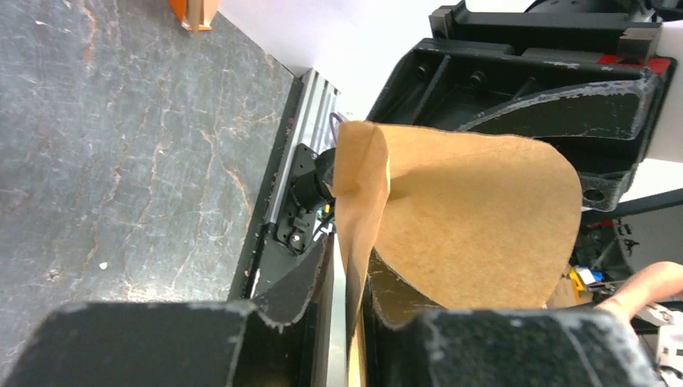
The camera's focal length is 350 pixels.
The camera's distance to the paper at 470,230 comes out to six inches.
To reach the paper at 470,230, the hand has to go right.
